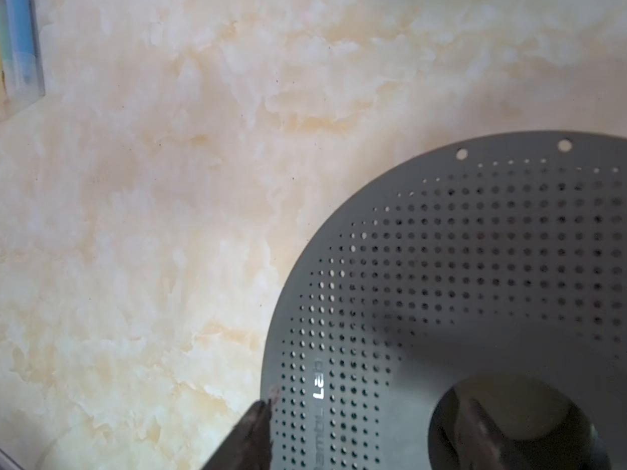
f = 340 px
If the gripper has to get closer to the grey spool at pixel 587,262, which way should it move vertically in the image, down or up?
=> Up.
If the gripper stays put, must the grey spool at pixel 587,262 move to the right to align with it? True or false?
=> False.
